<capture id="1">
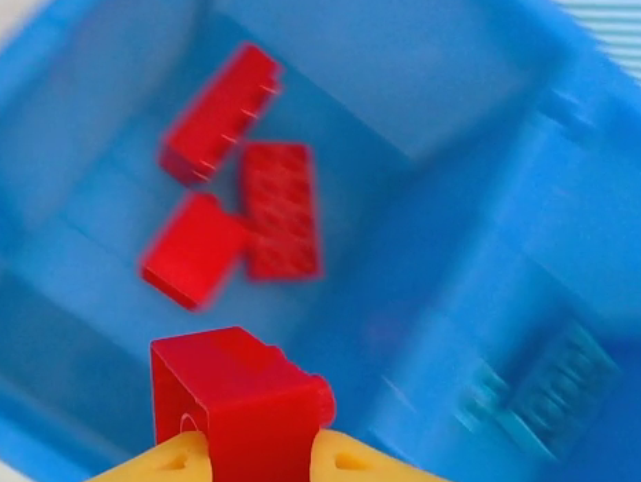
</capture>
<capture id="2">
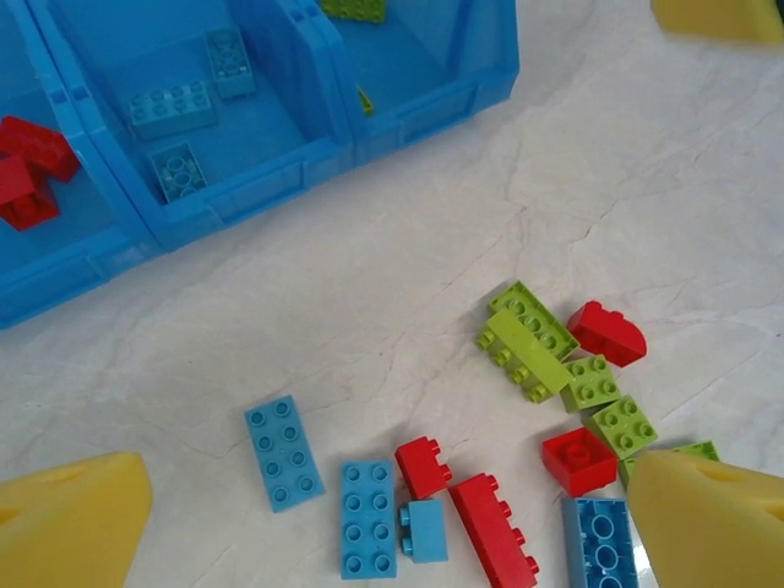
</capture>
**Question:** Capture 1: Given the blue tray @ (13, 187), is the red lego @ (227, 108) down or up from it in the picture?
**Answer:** up

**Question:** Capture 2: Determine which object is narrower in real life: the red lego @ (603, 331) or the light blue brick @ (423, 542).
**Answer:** the light blue brick

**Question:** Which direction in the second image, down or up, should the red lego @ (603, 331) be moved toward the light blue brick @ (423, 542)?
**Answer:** down

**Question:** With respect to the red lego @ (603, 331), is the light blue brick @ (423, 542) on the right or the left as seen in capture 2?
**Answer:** left

